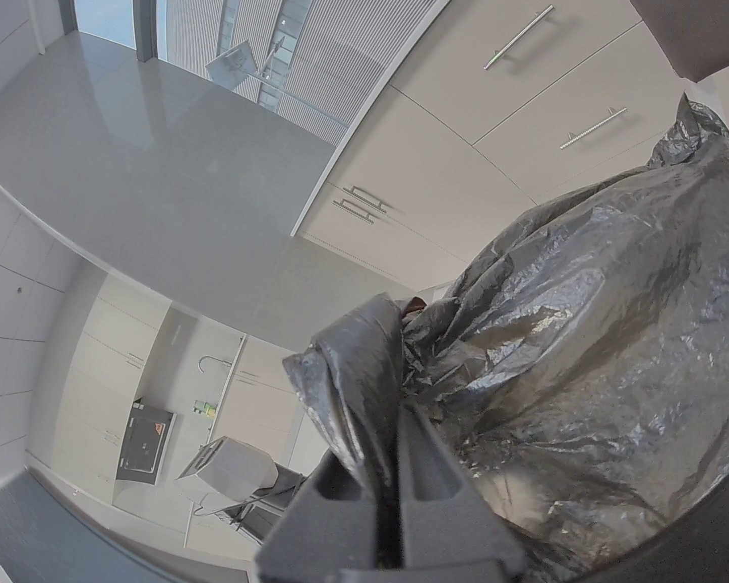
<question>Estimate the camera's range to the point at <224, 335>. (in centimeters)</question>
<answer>Its depth is about 246.1 centimeters.</answer>
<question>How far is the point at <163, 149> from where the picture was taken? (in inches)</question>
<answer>I'd estimate 34.6 inches.</answer>
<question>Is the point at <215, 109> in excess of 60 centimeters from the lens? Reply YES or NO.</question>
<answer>YES</answer>
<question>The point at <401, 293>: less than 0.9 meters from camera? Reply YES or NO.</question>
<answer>NO</answer>
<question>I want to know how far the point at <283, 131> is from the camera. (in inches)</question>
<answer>Its depth is about 45.5 inches.</answer>
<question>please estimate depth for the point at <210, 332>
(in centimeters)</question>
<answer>It's about 243.7 centimeters away.</answer>
